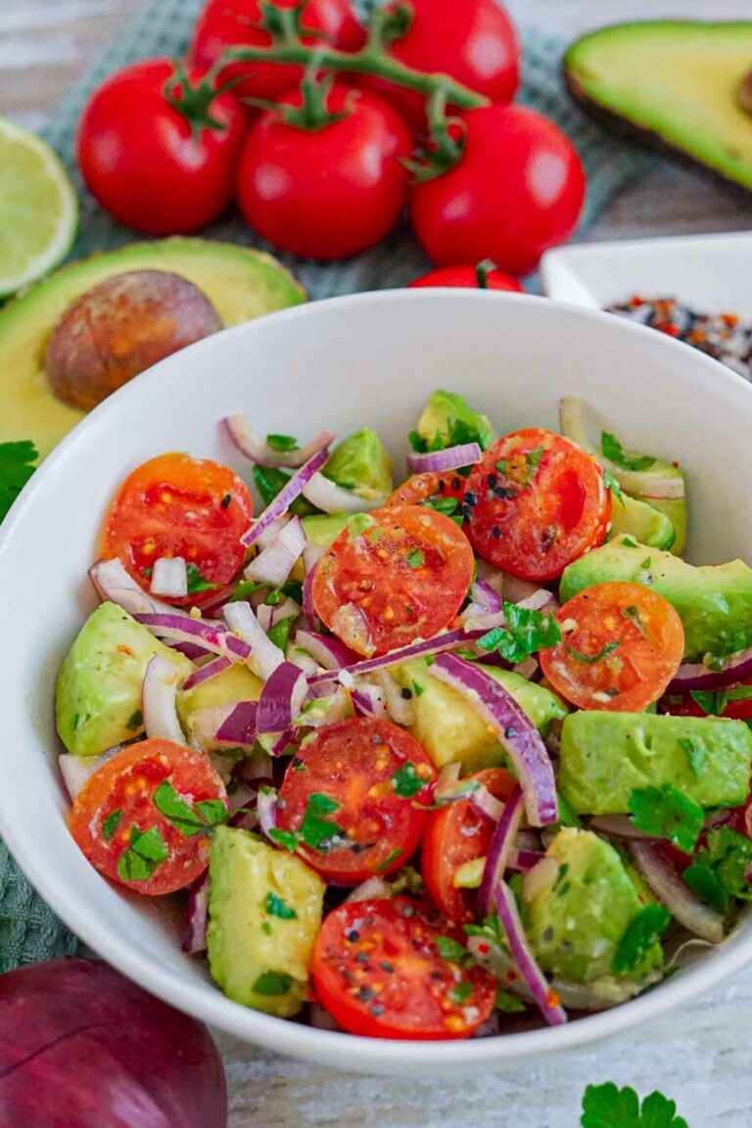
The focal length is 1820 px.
<question>Estimate depth: the chopped parsley at (521, 634). Report lengths in centimetres.</question>
<answer>Around 31.9 cm.</answer>
<question>What's the avocado chunk at (260, 921)'s width (centimetres)?</question>
<answer>Around 1.9 cm.</answer>
<question>will need to grip the halved cherry tomato at (396, 973), how wide is it
Report lengths in centimetres.</question>
<answer>Around 2.9 cm.</answer>
<question>What's the physical length of the avocado pit (centimetres)?</question>
<answer>Around 4.0 cm.</answer>
